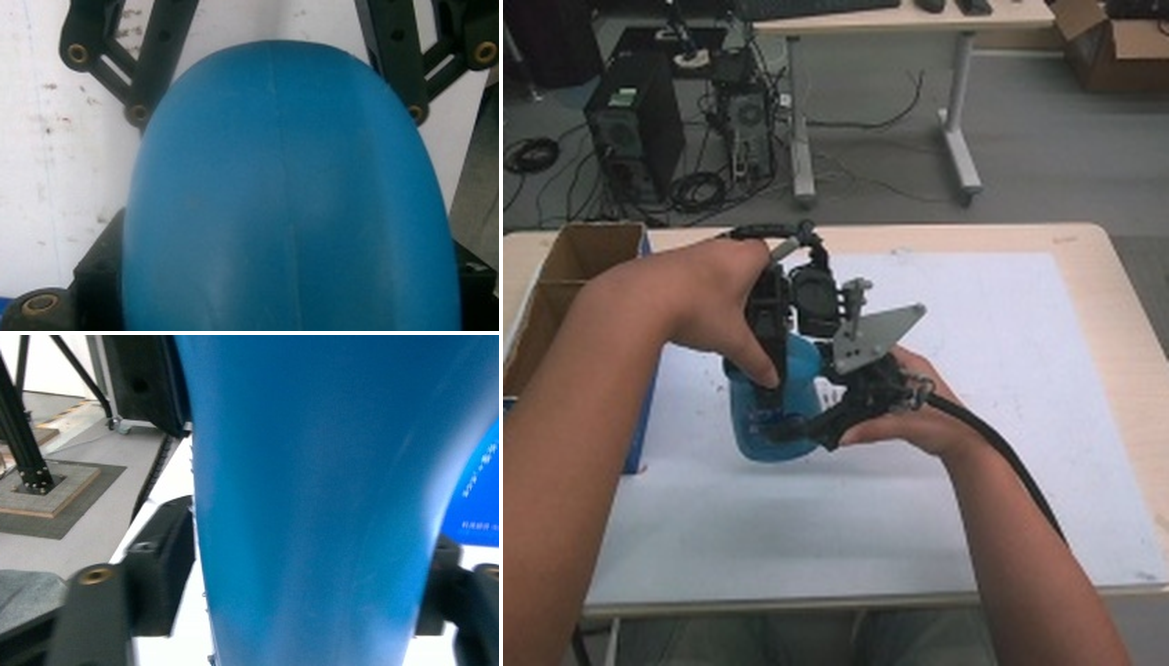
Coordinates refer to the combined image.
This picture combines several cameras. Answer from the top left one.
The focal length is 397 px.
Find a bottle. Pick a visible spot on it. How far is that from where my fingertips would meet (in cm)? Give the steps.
Where the fingertips would meet: at (259, 228), depth ≈ 11.4 cm
Bottle: at (286, 222), depth ≈ 6.5 cm
Forward = object depth − fingertip depth = 6.5 − 11.4 = -4.9 cm
Right of the fingertips ≈ 0.0 cm
Down from the fingertips ≈ -0.4 cm
Straight-line distance = √(forward² + right² + down²) = √((-4.9)² + 0.0² + (-0.4)²) = 4.9 cm
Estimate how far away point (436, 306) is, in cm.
6.5
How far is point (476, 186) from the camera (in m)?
0.393
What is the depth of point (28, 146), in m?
0.291
